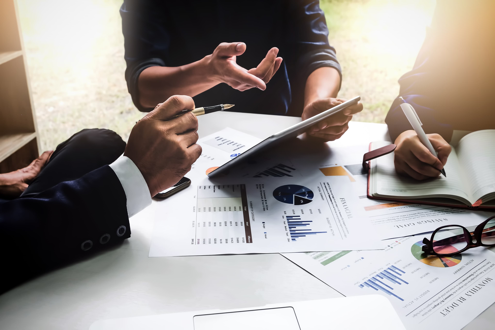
sensor-to-digital tablet at x=282, y=136 distance	0.595 metres
range to the financial report paper at x=260, y=218	0.572 metres
the digital tablet at x=282, y=136 real-world length	0.237 metres
the financial report paper at x=260, y=218 longest visible dimension	0.266 metres
